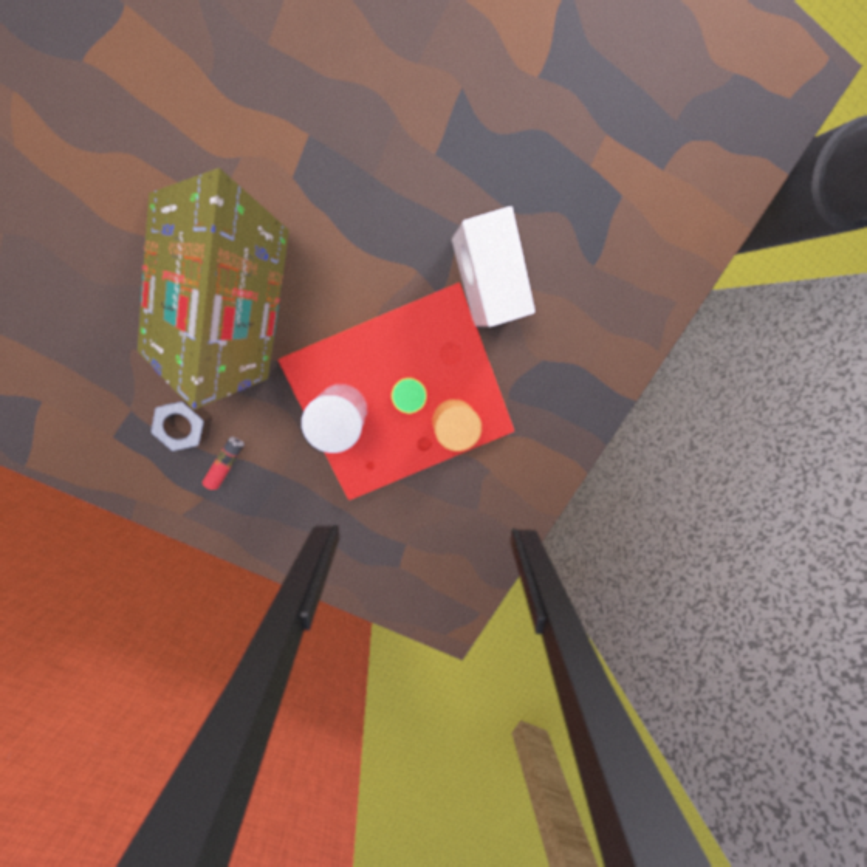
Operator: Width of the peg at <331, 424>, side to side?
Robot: 4.3 cm.
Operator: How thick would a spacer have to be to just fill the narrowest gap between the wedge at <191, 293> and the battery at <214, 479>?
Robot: 5.9 cm.
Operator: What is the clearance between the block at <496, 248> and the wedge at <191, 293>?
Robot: 13.7 cm.
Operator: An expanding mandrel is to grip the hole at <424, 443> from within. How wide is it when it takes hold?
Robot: 1.4 cm.
